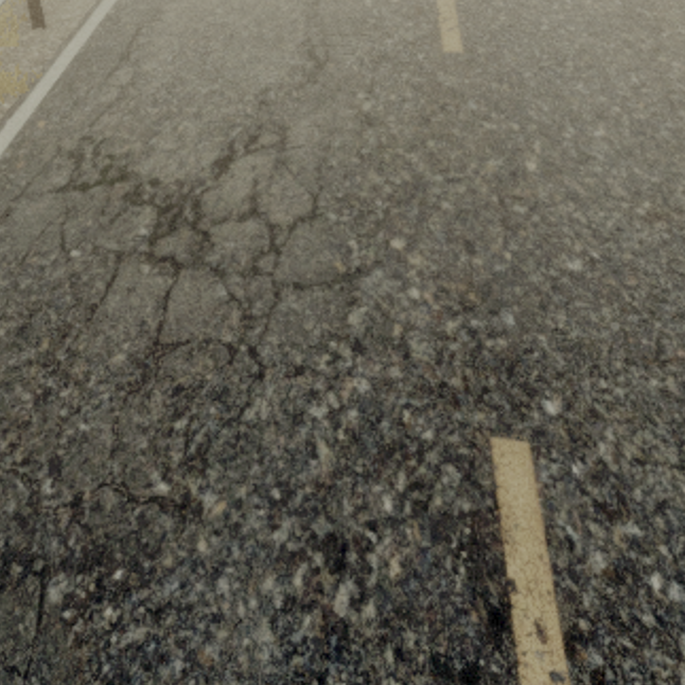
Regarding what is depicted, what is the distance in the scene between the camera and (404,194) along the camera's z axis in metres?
4.71

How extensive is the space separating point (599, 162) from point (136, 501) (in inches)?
157

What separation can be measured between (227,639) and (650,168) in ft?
14.0

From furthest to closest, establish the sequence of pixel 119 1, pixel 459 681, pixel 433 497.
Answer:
pixel 119 1 > pixel 433 497 > pixel 459 681

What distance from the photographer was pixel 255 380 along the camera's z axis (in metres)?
3.56

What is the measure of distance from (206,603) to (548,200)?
11.1 feet

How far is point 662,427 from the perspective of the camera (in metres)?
3.65

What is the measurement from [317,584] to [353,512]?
36cm

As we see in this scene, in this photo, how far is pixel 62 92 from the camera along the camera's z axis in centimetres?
550

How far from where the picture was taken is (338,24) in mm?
6477

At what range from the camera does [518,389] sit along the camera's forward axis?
370 cm

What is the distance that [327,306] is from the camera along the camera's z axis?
3.95 metres

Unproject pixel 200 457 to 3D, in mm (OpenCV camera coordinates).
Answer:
(-688, 534, 3236)

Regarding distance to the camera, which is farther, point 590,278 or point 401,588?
point 590,278

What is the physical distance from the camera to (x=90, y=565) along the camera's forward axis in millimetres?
2857

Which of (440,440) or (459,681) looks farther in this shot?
(440,440)

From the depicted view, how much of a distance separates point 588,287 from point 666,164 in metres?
1.60

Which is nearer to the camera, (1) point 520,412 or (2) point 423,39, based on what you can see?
(1) point 520,412

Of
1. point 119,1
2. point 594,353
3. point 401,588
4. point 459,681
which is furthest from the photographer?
point 119,1

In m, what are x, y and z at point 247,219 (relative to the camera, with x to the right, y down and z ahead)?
(-0.64, -0.82, 4.41)

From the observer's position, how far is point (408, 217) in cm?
454

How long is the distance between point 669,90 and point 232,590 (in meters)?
5.39

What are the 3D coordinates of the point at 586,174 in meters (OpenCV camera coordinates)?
(1.66, -1.20, 5.03)
